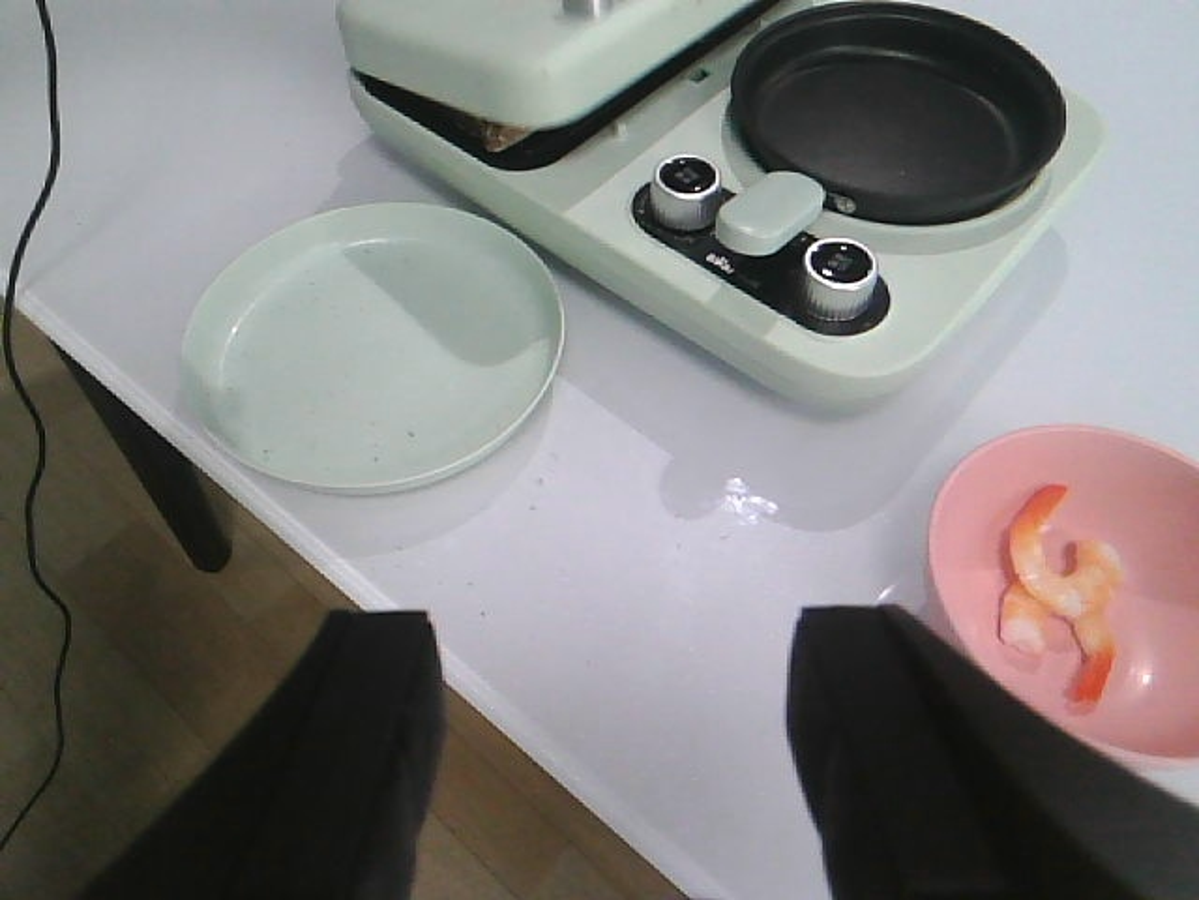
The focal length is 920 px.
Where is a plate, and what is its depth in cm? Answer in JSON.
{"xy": [377, 345], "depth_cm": 47.3}
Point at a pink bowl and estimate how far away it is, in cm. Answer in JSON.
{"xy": [1134, 492], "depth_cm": 37.7}
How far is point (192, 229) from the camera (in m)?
0.533
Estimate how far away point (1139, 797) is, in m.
0.075
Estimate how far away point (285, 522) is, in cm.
41.7
